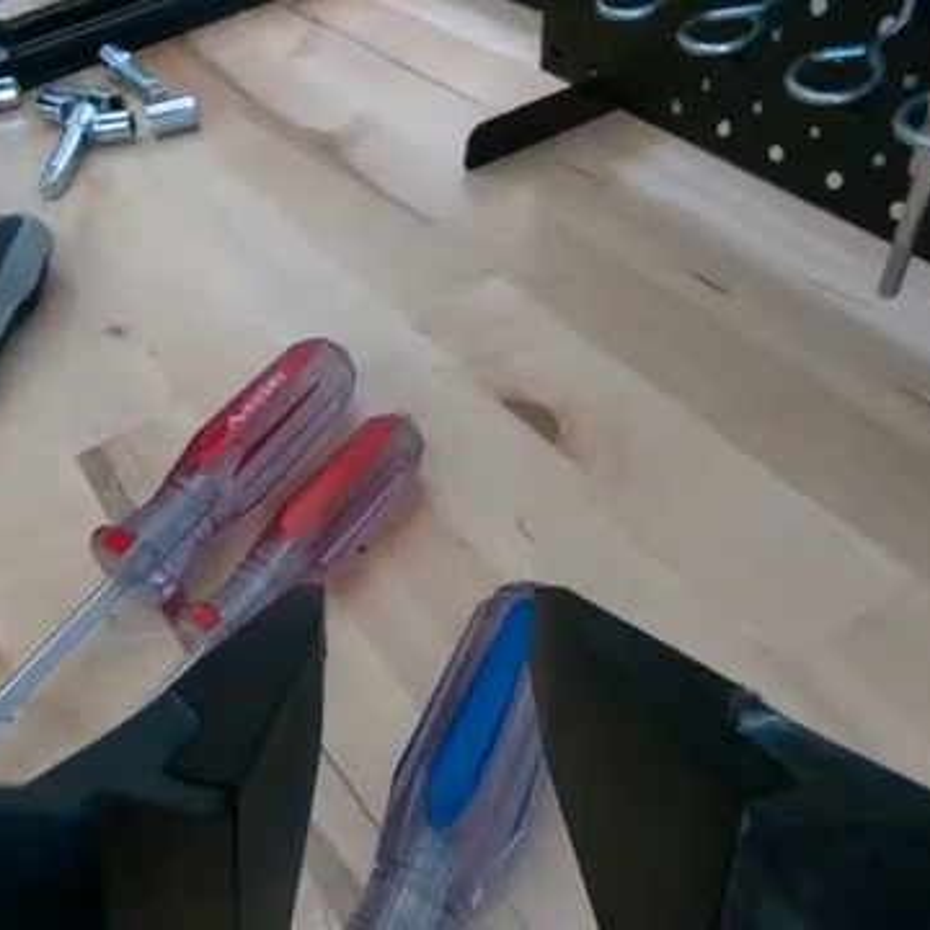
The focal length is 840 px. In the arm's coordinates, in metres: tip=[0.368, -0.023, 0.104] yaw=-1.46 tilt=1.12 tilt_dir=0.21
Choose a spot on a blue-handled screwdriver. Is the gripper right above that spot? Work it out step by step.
Blue-handled screwdriver: at (466, 724)
Where the gripper would land: (490, 842)
Error right in the image ≈ -0.002 m
Error up in the image ≈ 0.023 m
Image right, in the arm's axes = (cos(yaw), sin(yaw)) = (cos(-1.46), sin(-1.46)) = (0.111, -0.994)
Image up, in the arm's axes = (-sin(yaw), cos(yaw)) = (0.994, 0.111)
Move = error right × image right + error up × image up = -0.002 × (0.111, -0.994) + 0.023 × (0.994, 0.111) = (0.023, 0.005) m
Target = tip + move = (0.368, -0.023) + (0.023, 0.005) = (0.391, -0.018) m
Distance to move = √(0.023² + 0.005²) = 0.024 m
Lined up (within 0.02 m)? 0.024 ≥ 0.02, so no
